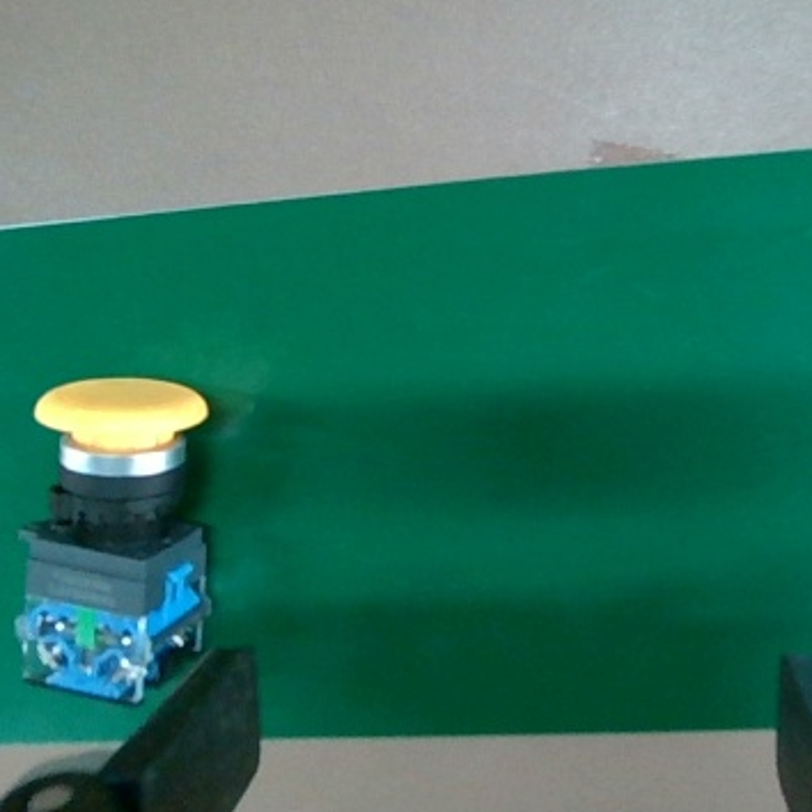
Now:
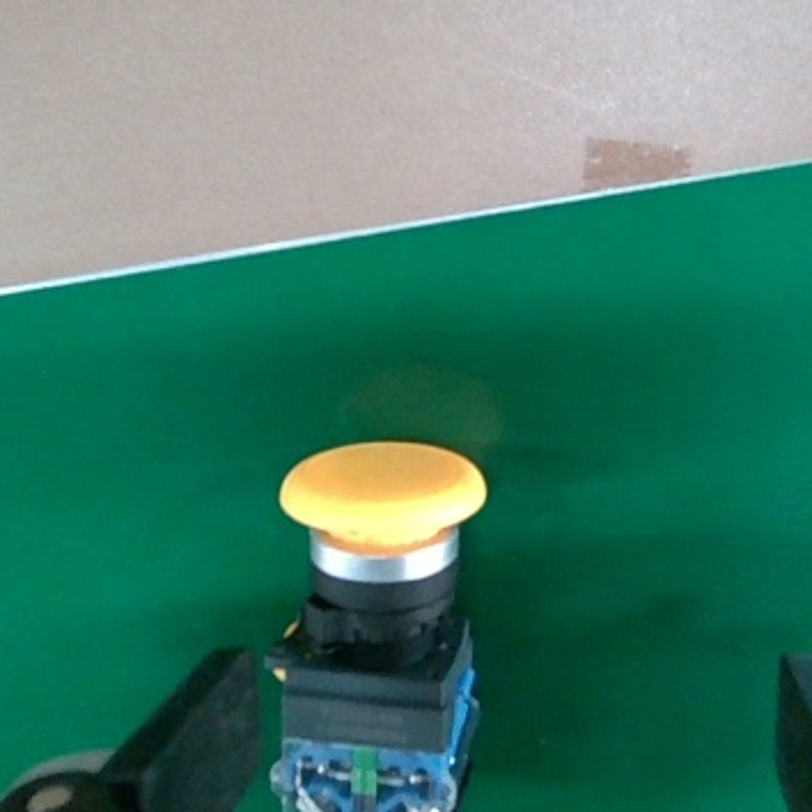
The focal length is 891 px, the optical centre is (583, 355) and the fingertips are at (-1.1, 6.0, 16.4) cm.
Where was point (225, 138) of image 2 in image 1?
[294, 121]
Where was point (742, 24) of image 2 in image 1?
[730, 50]
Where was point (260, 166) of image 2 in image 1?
[319, 145]
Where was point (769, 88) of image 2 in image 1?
[751, 106]
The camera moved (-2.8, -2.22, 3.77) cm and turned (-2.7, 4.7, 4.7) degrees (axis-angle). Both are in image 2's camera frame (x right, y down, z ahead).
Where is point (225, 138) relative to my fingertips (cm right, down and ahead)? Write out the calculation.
Same point in image 1: (294, 121)
Lens distortion: small
Without the rotation = (294, 121) rotated by (2.7, -4.7, -4.7) degrees = (185, 96)
Parallax in y = 96 - 138 = -42 px
Pixels from centre = 96 - 355 = -259 px
Depth = (focal length · move down - pixels from centre · move ahead) / parallax = (891 · (-2.22) - (-259) · 3.77) / (-42) = (-1978.02 - (-976.43)) / (-42) = -1001.59 / (-42) = 23.8 cm
Right of the camera = (x - centre x) · depth / focal length = (225 - 583) · 23.8 / 891 = -9.6 cm
Down from the camera = (y - centre y) · depth / focal length = (138 - 355) · 23.8 / 891 = -5.8 cm
Offset = (right, down, depth) - fingertips = (-9.6, -5.8, 23.8) - (-1.1, 6.0, 16.4) = (-8.5, -11.8, 7.4) cm
Would the fingertips close on that exact spot? no
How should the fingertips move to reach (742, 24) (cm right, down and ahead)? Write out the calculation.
Same point in image 1: (730, 50)
Lens distortion: small
Without the rotation = (730, 50) rotated by (2.7, -4.7, -4.7) degrees = (630, -3)
Parallax in x = 630 - 742 = -112 px
Pixels from centre = 630 - 583 = 47 px
Depth = (focal length · move right - pixels from centre · move ahead) / parallax = (891 · (-2.8) - 47 · 3.77) / (-112) = (-2494.8 - 177.19) / (-112) = -2671.99 / (-112) = 23.9 cm
Right of the camera = (x - centre x) · depth / focal length = (742 - 583) · 23.9 / 891 = 4.3 cm
Down from the camera = (y - centre y) · depth / focal length = (24 - 355) · 23.9 / 891 = -8.9 cm
Offset = (right, down, depth) - fingertips = (4.3, -8.9, 23.9) - (-1.1, 6.0, 16.4) = (5.4, -14.9, 7.5) cm
Would the fingertips close on that exact spot? no
